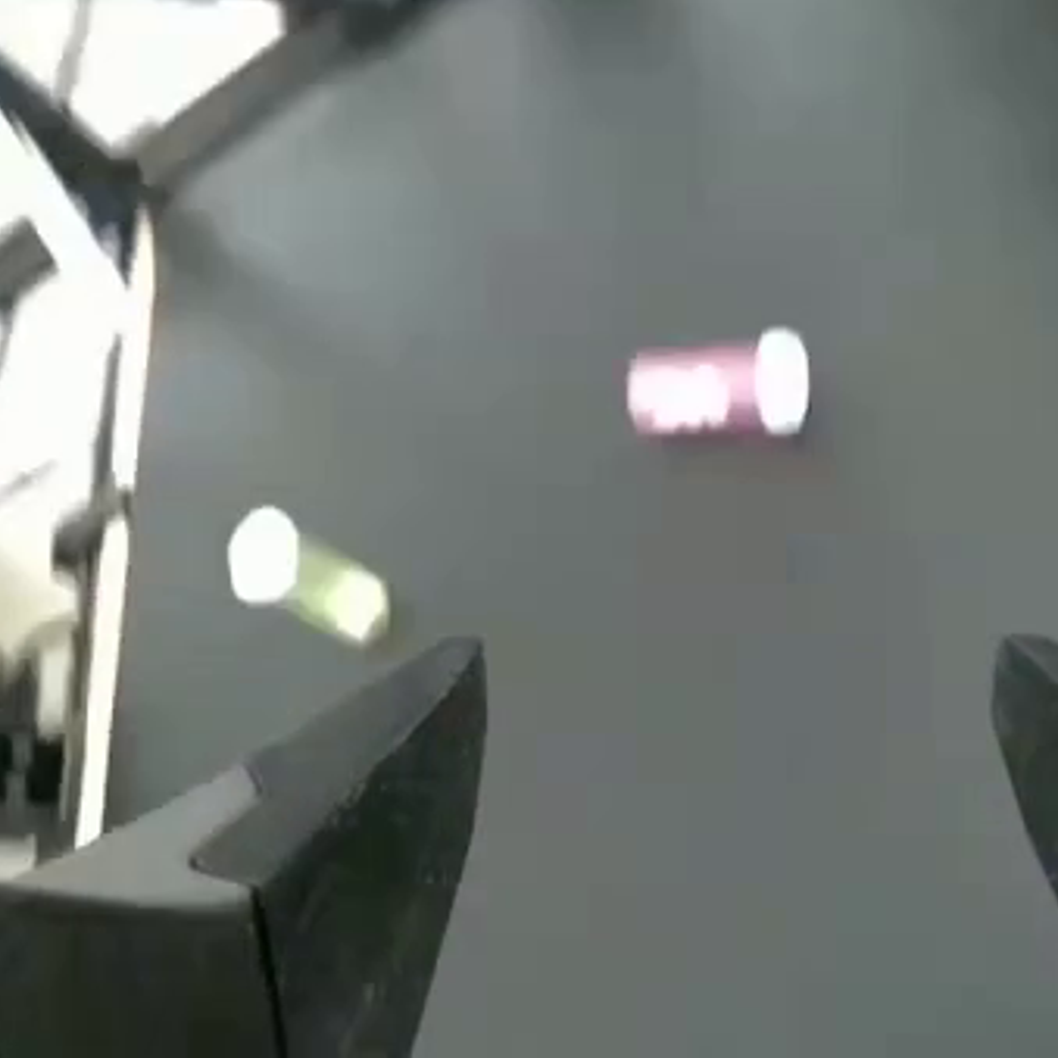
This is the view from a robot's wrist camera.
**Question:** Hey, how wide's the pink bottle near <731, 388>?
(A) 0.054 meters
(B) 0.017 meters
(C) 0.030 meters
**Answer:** C

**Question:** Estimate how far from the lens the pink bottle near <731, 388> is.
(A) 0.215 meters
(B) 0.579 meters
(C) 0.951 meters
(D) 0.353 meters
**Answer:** D

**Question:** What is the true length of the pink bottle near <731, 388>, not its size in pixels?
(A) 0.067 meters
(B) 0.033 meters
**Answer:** A

